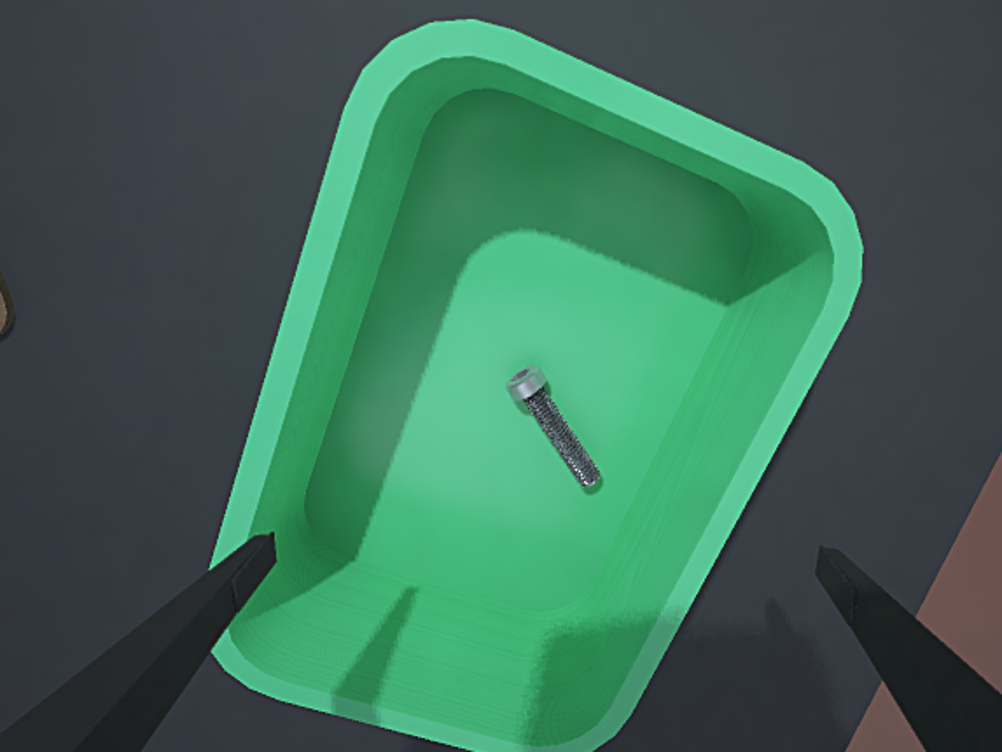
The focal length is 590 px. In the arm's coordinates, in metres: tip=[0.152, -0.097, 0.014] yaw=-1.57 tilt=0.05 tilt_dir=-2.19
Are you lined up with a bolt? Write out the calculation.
Bolt: pixel (553, 422)
Where the gripper would land: (544, 411)
Error right in the image ≈ 0.002 m
Error up in the image ≈ -0.003 m
Image right, in the arm's axes = (cos(yaw), sin(yaw)) = (cos(-1.57), sin(-1.57)) = (0.001, -1.000)
Image up, in the arm's axes = (-sin(yaw), cos(yaw)) = (1.000, 0.001)
Move = error right × image right + error up × image up = 0.002 × (0.001, -1.000) + (-0.003) × (1.000, 0.001) = (-0.003, -0.002) m
Target = tip + move = (0.152, -0.097) + (-0.003, -0.002) = (0.149, -0.099) m
Distance to move = √((-0.003)² + (-0.002)²) = 0.004 m
Lined up (within 0.02 m)? 0.004 < 0.02, so yes
